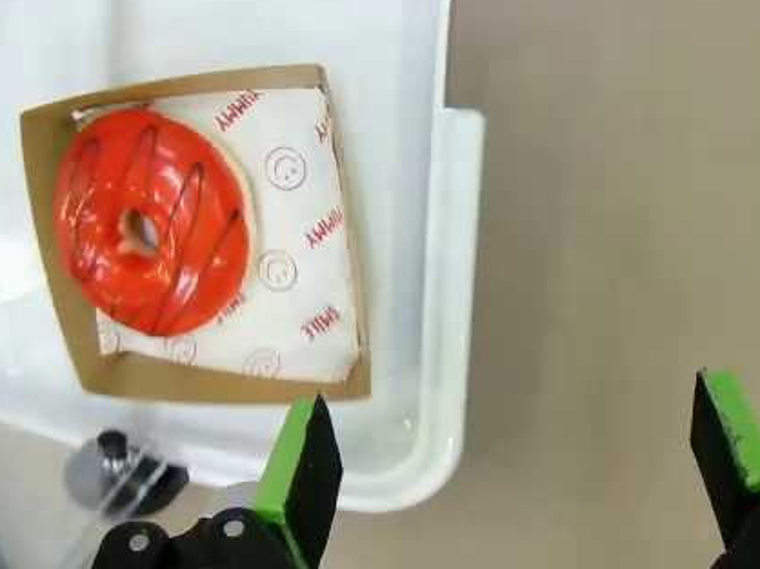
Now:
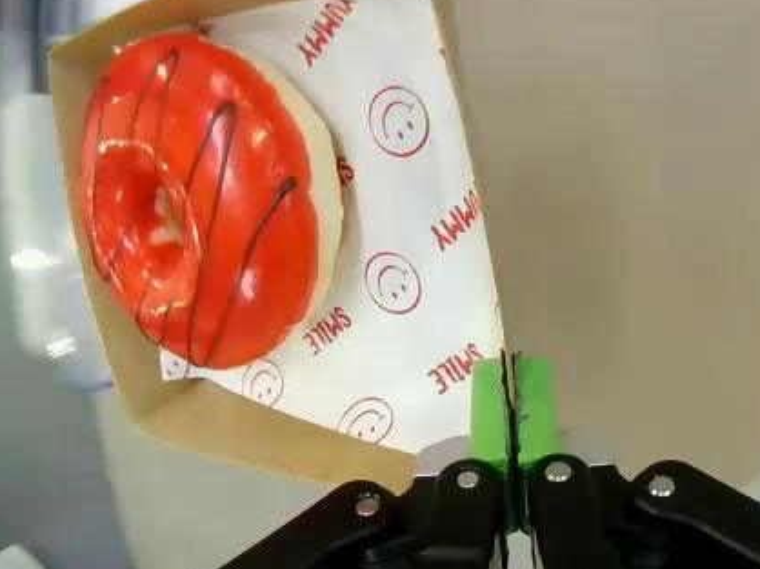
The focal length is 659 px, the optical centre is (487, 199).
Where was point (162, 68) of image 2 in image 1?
moved
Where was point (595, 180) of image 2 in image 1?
[731, 240]
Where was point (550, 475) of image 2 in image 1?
on the gripper
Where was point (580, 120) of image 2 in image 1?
[724, 154]
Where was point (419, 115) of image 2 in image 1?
moved
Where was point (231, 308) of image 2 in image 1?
moved
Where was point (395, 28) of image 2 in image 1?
moved
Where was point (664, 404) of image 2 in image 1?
hidden
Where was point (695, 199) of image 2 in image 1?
out of view
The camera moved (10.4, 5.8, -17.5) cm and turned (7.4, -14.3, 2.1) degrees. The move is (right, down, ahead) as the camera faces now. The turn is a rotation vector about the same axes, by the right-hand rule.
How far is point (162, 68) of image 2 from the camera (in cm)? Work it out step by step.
Match in image 1: it moved, so can't triangulate
Depth ~ 15.0 cm
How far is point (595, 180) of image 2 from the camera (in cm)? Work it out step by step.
Match in image 1: (731, 240)
Lens distortion: too large to triangulate
Depth ~ 41.1 cm
